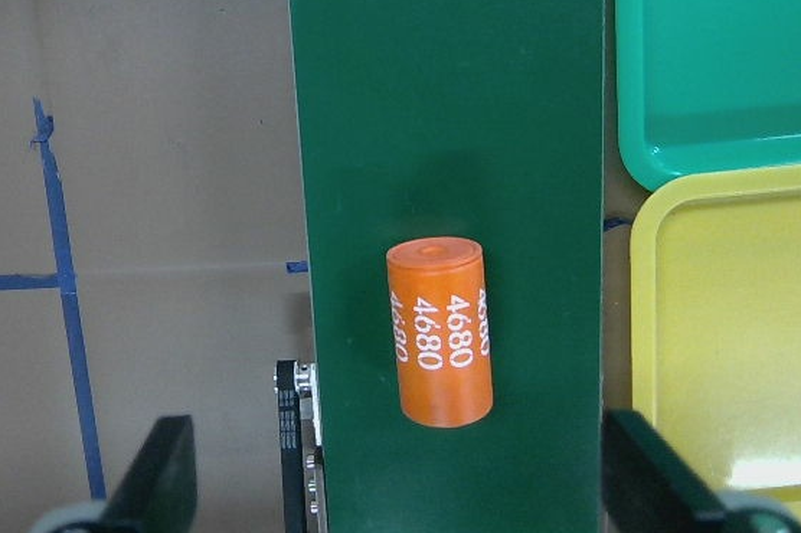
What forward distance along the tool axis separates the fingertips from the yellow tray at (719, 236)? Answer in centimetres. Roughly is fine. Roughly 24 cm.
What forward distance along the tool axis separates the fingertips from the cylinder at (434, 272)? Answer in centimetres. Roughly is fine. Roughly 14 cm.
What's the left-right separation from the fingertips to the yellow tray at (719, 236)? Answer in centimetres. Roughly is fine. Right 21 cm.
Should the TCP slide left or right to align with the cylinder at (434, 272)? Right.
